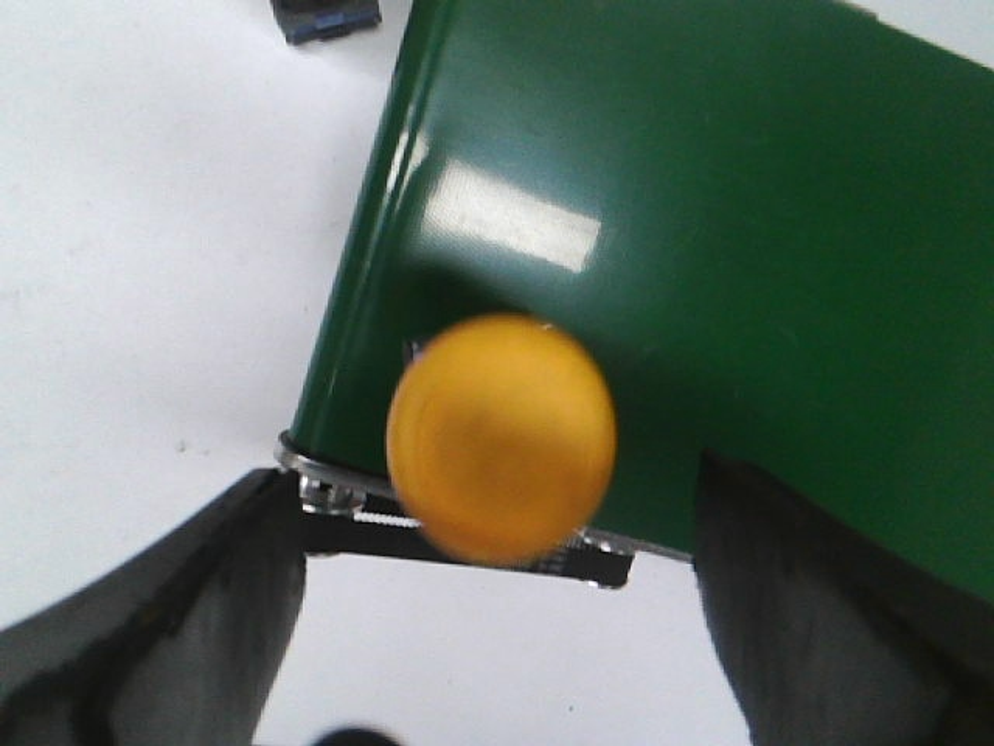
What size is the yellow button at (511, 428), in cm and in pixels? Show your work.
Real size ≈ 4.6 cm
Opposite edges: (408, 508), (595, 365)
Apparent size = √((595 − 408)² + (508 − 365)²) = 235 px
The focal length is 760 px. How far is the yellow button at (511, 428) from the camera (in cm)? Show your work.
Depth = focal length × real size ÷ apparent size = 760 × 4.6 ÷ 235 = 14.9 cm
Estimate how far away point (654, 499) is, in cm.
21.5
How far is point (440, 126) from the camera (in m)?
0.186
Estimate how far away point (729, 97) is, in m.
0.193
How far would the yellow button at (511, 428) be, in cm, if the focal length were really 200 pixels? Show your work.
Depth = focal length × real size ÷ apparent size = 200 × 4.6 ÷ 235 = 3.9 cm
